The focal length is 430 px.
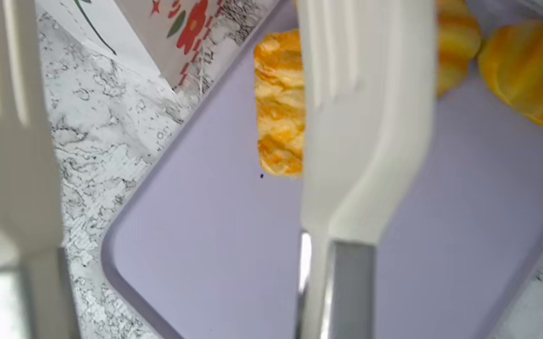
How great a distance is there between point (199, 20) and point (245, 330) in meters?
0.237

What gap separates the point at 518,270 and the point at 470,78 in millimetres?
142

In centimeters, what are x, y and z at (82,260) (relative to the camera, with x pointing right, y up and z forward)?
(-16.6, -7.3, 36.3)

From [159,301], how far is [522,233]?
0.287 meters

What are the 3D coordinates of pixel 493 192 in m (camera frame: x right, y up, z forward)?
(0.168, -0.013, 0.374)

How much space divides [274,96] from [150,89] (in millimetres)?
121

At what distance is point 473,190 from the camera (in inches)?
14.71

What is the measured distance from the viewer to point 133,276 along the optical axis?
1.180ft

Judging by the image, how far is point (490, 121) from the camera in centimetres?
38.0

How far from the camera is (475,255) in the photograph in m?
0.369

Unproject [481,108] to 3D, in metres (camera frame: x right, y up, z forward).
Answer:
(0.166, 0.049, 0.382)

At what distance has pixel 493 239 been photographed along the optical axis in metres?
0.370

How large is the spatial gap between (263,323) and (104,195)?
16.6 cm

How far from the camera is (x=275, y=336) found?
0.358 m

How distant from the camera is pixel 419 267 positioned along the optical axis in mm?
366

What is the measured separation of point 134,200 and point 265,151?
0.123m

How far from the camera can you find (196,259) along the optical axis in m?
0.362

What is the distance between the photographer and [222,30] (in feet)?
1.277
